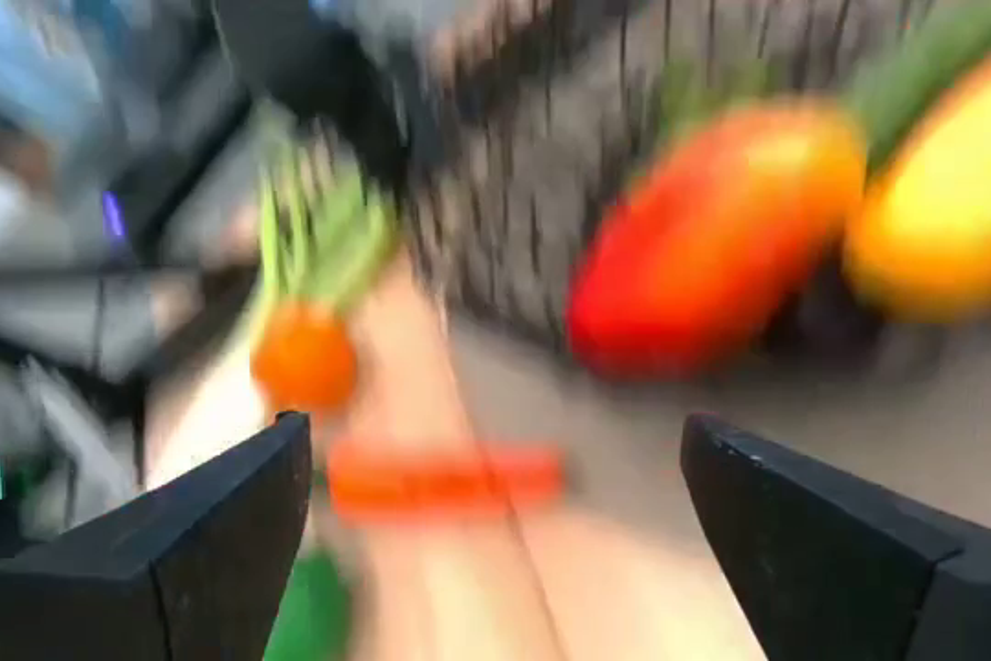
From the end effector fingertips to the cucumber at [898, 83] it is 24.9 centimetres.
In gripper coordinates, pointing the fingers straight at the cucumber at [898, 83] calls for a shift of 17.2 centimetres right and 6.7 centimetres up.
